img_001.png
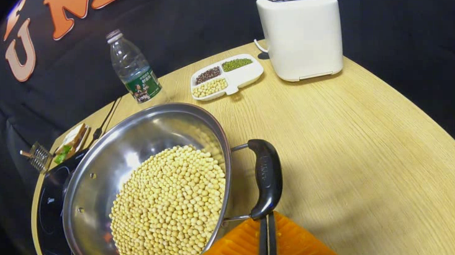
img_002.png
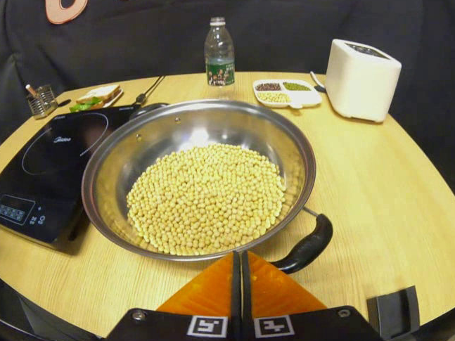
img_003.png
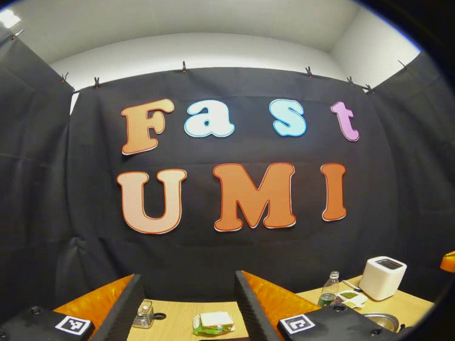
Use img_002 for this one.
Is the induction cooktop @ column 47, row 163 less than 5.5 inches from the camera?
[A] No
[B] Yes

A

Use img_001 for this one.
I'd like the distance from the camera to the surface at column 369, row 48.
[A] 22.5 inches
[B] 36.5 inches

A

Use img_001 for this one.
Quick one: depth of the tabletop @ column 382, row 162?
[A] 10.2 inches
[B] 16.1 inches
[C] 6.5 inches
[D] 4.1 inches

C

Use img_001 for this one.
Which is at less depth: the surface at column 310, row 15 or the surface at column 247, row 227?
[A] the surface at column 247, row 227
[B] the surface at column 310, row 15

A

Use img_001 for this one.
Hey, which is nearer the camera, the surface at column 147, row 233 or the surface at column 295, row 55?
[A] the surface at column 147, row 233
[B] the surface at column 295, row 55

A

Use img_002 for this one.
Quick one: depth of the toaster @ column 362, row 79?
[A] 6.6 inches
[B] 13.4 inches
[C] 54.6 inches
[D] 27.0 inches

B

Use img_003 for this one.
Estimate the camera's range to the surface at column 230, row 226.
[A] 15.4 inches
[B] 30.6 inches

B

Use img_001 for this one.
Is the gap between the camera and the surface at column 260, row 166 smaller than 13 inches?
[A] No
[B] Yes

B

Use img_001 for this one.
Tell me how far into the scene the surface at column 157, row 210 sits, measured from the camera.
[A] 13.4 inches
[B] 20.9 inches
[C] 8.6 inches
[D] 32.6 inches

C

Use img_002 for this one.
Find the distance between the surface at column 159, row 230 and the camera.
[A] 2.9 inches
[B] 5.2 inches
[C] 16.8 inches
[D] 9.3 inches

D

